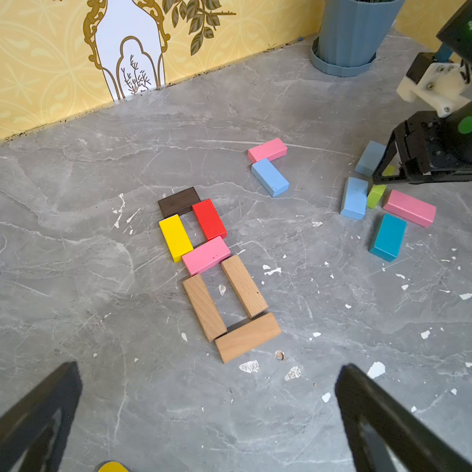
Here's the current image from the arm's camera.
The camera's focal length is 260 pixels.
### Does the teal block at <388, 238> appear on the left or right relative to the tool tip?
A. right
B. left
A. right

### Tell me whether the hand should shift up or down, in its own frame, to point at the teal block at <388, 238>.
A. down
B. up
A. down

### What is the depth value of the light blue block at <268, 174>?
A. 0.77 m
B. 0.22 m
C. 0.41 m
C. 0.41 m

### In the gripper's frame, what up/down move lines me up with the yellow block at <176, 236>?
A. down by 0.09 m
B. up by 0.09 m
A. down by 0.09 m

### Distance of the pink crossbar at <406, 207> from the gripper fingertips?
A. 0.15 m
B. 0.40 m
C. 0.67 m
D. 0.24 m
B. 0.40 m

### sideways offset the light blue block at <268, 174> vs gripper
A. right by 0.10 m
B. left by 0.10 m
A. right by 0.10 m

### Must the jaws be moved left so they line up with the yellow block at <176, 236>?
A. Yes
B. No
A. Yes

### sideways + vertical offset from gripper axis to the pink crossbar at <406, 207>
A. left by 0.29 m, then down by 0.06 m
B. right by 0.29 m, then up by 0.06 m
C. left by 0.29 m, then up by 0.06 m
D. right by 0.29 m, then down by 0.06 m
D. right by 0.29 m, then down by 0.06 m

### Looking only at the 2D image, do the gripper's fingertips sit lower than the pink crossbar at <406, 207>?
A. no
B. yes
B. yes

